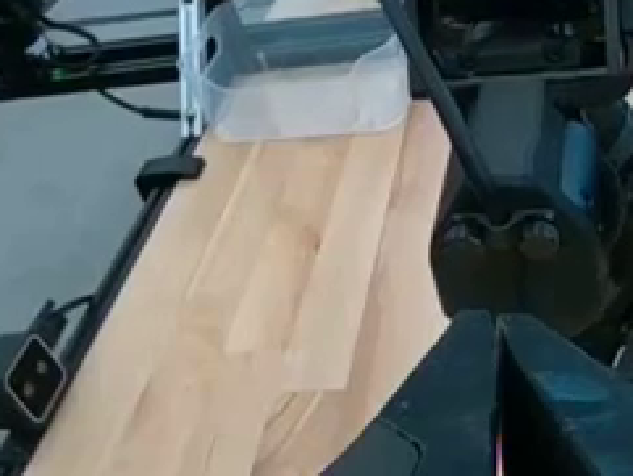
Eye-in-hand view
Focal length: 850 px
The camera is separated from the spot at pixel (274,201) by 702 mm.
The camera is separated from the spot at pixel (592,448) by 68 mm.
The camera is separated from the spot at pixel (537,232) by 255 mm.
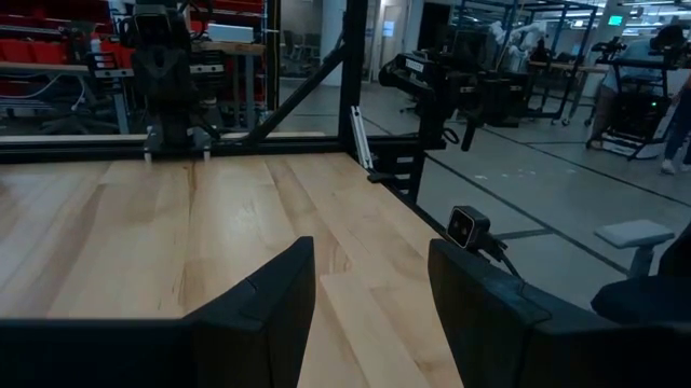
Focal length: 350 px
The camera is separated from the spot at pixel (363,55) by 761 mm.
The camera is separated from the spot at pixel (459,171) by 3328 mm.
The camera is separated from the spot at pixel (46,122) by 3108 mm.
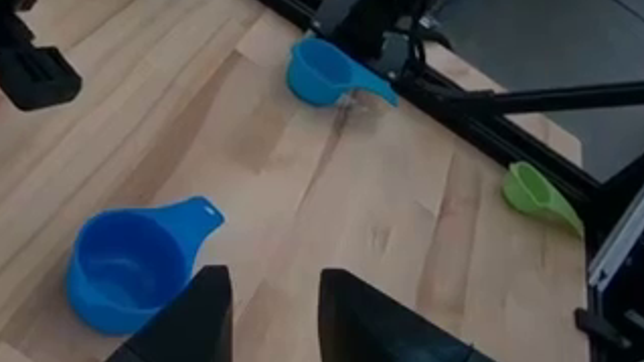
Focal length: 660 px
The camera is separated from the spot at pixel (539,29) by 3811 mm.
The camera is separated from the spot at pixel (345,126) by 734 mm.
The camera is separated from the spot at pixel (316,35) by 803 mm.
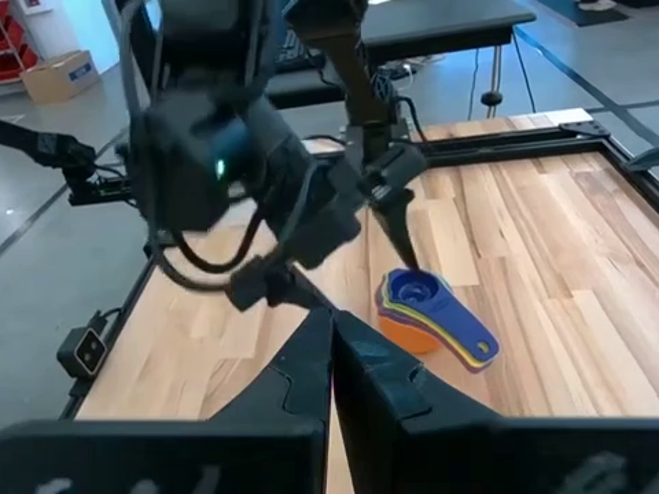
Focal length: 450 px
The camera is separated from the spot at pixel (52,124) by 4132 mm.
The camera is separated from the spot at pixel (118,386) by 502 mm.
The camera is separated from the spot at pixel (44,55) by 5003 mm.
